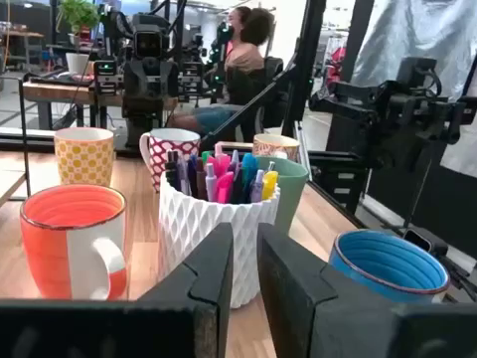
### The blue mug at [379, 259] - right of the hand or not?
Yes

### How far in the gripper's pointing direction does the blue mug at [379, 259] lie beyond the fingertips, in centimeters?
16.5

